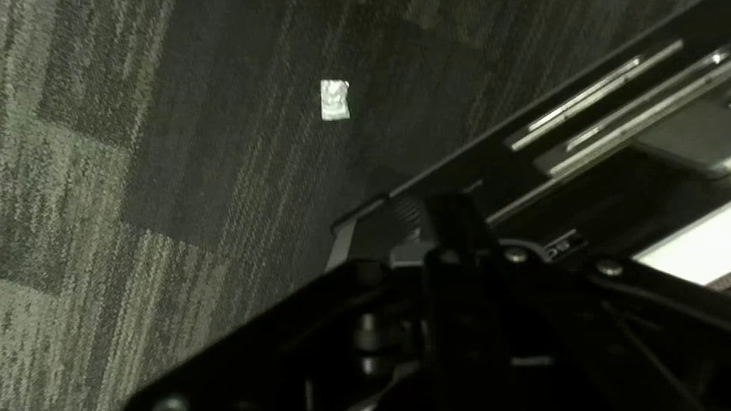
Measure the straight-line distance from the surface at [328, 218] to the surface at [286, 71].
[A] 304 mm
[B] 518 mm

A

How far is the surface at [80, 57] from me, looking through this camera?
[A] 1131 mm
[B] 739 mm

A

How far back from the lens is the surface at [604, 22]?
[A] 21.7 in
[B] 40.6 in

B

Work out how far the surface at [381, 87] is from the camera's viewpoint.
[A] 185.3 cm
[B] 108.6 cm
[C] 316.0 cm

B

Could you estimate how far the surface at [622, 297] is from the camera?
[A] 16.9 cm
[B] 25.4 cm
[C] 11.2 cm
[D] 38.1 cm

C

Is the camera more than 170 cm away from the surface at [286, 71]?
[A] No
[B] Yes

A

